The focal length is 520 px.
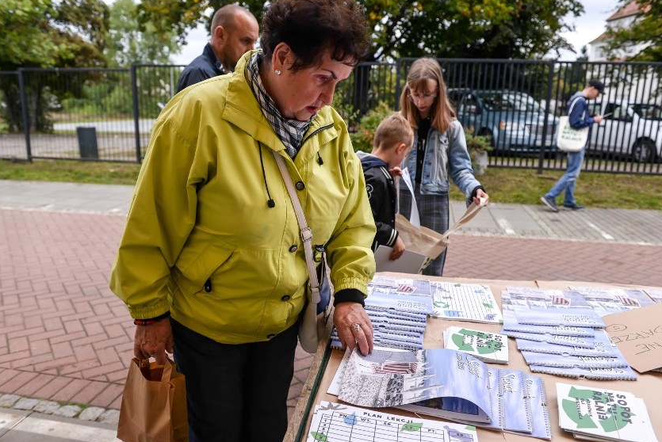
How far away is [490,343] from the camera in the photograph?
5.43 ft

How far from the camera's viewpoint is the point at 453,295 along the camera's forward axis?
80.6 inches

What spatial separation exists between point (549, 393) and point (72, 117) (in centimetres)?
1359

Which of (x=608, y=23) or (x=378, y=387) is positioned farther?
(x=608, y=23)

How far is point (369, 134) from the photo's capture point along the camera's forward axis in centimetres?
837

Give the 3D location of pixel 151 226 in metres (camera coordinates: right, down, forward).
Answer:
(-0.49, 0.02, 1.43)

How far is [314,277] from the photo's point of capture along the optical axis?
1637mm

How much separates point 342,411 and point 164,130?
0.88 metres

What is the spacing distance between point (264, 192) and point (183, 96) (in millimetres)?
354

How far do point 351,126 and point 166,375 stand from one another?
8.50m

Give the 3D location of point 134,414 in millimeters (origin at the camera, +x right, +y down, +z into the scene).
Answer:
(-626, 617, 1654)

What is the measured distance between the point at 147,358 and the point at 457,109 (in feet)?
31.1

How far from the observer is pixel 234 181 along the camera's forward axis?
139 centimetres

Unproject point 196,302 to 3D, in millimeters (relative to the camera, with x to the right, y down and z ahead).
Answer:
(-412, 249, 1589)

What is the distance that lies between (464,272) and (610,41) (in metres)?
17.7

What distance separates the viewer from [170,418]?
61.8 inches

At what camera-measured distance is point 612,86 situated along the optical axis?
10.2 meters

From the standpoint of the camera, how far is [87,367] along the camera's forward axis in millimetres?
3267

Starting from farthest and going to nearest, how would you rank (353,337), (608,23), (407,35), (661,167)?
1. (608,23)
2. (407,35)
3. (661,167)
4. (353,337)

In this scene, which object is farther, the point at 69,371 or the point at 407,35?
the point at 407,35

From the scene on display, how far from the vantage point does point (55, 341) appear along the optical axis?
3.60m

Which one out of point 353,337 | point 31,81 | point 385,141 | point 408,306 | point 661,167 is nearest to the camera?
point 353,337

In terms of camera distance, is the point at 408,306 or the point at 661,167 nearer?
the point at 408,306
